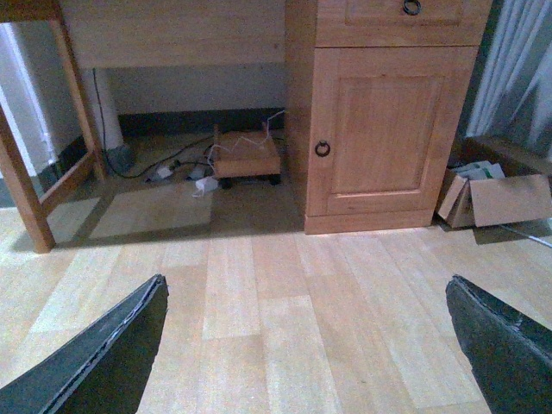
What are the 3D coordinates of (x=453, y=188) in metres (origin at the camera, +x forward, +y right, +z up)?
(1.009, 0.523, 0.067)

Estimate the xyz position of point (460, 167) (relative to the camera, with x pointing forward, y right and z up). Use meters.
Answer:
(1.062, 0.572, 0.135)

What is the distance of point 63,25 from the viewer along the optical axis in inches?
44.19

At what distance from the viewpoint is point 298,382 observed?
65.2 centimetres

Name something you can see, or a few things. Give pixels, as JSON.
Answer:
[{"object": "cardboard box", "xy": [497, 197]}]

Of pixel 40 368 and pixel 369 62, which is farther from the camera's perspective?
pixel 369 62

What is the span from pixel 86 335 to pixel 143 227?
1111 mm

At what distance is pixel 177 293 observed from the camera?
854 millimetres

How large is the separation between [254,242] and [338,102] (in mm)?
463

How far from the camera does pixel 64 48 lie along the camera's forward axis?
114.0 centimetres

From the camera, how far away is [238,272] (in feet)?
3.021

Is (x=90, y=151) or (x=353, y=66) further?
(x=90, y=151)

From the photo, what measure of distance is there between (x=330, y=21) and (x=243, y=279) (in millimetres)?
657

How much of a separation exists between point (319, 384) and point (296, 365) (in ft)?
0.194

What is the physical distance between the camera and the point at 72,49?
1.162 metres

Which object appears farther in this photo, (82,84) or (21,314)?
(82,84)

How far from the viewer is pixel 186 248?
39.85 inches

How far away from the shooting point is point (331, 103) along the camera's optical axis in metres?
0.879
